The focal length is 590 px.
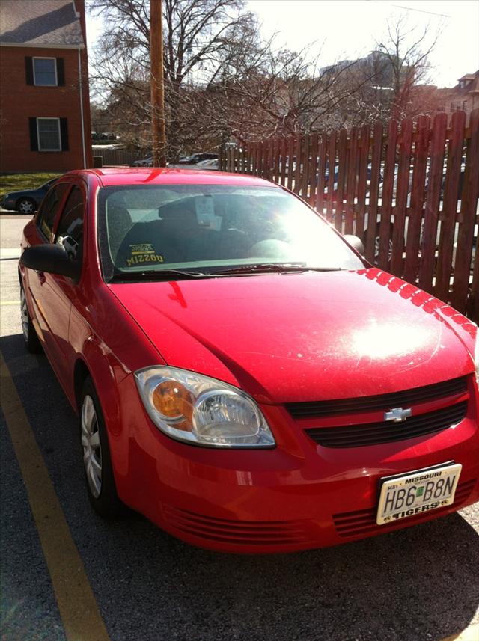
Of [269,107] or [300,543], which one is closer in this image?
[300,543]

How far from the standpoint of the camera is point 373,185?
6492 millimetres

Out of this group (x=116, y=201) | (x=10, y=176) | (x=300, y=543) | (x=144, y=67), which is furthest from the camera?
(x=10, y=176)

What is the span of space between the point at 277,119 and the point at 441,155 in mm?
5538

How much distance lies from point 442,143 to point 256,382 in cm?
440

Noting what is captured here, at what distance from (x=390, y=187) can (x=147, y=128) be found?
43.7 ft

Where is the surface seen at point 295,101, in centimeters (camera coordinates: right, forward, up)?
(105, 1098, 412)

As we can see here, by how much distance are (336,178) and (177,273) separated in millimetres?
4775

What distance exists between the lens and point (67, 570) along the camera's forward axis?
2416 millimetres

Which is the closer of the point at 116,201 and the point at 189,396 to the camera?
the point at 189,396

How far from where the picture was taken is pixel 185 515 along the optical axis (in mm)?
2076

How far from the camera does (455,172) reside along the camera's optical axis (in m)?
5.49

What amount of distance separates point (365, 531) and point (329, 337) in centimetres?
75

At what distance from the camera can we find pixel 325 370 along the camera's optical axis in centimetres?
218

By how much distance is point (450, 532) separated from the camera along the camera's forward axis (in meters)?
2.69

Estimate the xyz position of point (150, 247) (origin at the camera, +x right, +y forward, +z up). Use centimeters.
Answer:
(-48, 319, 40)

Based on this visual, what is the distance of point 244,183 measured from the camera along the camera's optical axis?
389 cm

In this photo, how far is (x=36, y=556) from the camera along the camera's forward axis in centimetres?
249

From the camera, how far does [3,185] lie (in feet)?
85.4

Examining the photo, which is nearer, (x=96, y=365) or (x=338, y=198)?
(x=96, y=365)

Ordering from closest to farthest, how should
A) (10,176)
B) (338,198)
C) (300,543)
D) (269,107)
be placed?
1. (300,543)
2. (338,198)
3. (269,107)
4. (10,176)

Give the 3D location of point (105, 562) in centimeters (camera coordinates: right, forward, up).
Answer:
(-56, 247, -102)

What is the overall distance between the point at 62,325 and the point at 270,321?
4.56 feet
